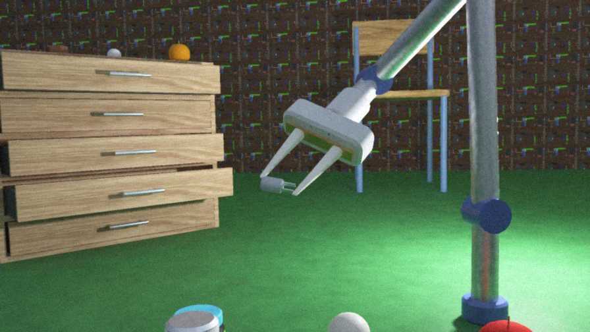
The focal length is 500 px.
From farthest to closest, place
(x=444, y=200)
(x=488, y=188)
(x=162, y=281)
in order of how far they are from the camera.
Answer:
(x=444, y=200)
(x=162, y=281)
(x=488, y=188)

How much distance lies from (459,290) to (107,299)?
2.213 feet

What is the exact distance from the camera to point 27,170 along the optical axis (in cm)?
118.2

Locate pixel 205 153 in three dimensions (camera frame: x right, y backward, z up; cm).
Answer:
(-26.2, -147.7, 3.6)

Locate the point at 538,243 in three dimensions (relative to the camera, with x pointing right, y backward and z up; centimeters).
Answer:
(63.7, -131.3, -20.2)

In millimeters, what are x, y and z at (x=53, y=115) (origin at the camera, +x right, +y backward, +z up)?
(-613, -1274, 128)

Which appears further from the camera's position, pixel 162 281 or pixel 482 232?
pixel 162 281

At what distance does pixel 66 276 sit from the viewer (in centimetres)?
111.2

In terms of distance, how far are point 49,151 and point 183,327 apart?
891mm

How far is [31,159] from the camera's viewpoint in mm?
1185

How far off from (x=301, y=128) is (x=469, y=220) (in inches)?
12.20

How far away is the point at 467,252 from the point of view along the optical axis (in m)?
1.24

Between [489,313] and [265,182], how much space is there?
0.41m

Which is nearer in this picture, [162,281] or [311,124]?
[311,124]

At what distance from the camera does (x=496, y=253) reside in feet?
2.62

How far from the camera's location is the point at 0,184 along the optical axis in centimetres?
122.0

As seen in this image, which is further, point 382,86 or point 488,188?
point 382,86

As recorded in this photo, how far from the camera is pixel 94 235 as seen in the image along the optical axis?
4.447 ft

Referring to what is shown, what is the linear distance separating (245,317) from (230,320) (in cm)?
2.7

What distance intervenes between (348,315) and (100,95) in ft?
3.20

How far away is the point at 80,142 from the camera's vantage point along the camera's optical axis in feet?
4.11

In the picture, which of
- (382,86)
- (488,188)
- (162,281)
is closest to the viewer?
(488,188)

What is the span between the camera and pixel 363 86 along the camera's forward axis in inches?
35.24
